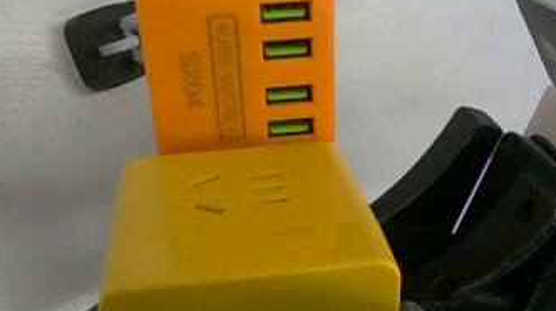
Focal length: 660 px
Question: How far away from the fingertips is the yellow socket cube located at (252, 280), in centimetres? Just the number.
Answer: 3.0

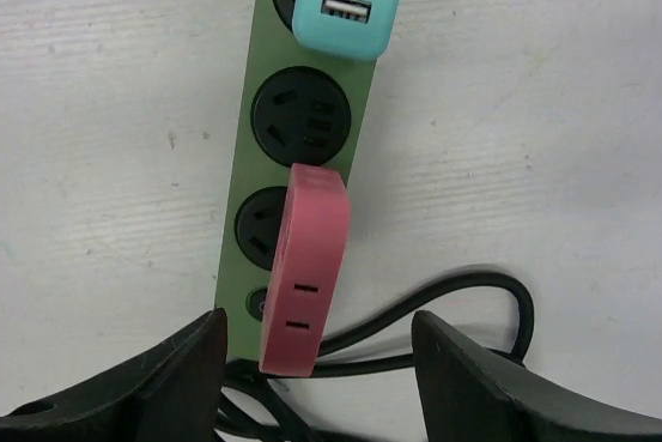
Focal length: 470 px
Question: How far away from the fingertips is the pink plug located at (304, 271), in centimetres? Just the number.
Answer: 1.8

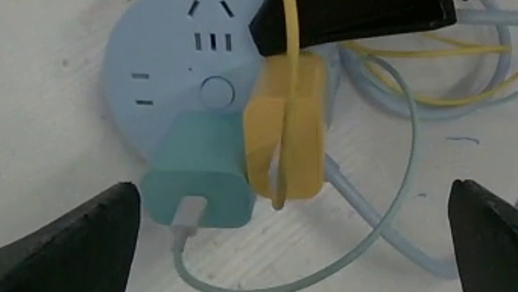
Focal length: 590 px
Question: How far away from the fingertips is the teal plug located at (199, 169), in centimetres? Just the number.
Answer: 7.7

